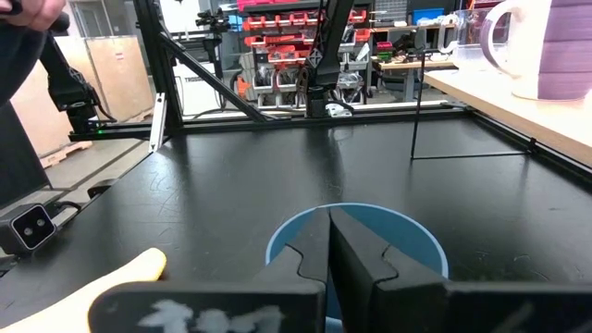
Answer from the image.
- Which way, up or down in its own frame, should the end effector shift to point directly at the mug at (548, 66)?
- Up
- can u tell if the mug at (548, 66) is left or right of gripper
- Right
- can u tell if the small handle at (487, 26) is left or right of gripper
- Right
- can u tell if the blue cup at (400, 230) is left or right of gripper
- Right
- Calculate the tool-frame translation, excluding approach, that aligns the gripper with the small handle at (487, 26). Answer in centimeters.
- 16.1 cm to the right and 8.1 cm up
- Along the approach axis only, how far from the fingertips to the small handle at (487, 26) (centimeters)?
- 20.1 cm
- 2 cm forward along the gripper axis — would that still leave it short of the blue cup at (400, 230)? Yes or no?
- Yes
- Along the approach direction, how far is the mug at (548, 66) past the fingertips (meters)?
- 0.181 m
